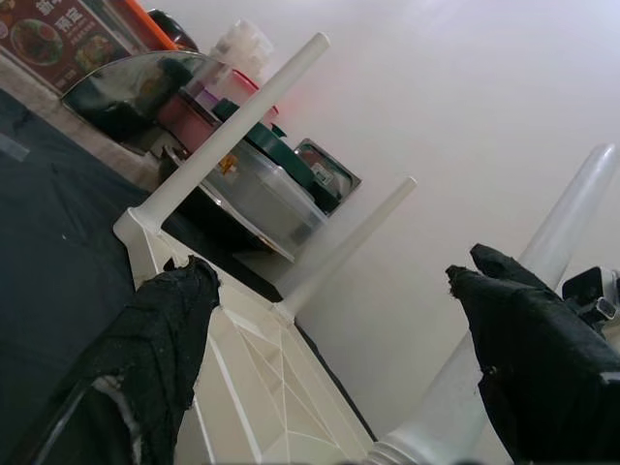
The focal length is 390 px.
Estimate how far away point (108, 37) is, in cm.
89.7
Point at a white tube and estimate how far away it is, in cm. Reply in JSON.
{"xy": [324, 271], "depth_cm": 79.3}
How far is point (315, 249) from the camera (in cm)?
107.9
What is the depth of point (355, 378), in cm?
86.7
